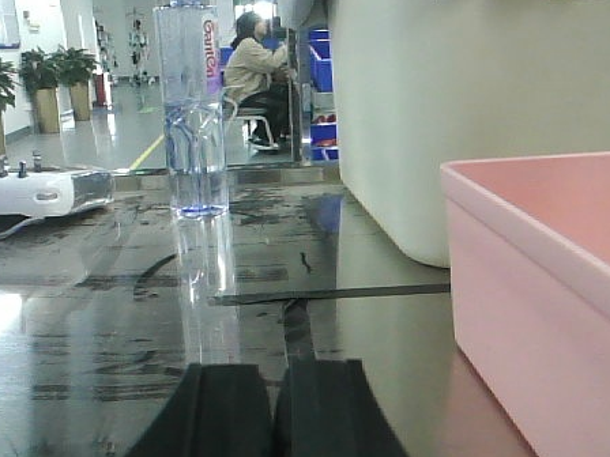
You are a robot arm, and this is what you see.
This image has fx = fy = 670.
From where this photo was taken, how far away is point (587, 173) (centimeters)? Around 37.5cm
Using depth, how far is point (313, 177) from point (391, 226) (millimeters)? Around 302mm
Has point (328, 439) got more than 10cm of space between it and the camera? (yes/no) No
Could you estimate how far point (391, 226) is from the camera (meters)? Around 0.532m
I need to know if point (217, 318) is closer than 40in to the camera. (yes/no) Yes
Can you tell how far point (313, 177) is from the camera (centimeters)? Around 82.2cm
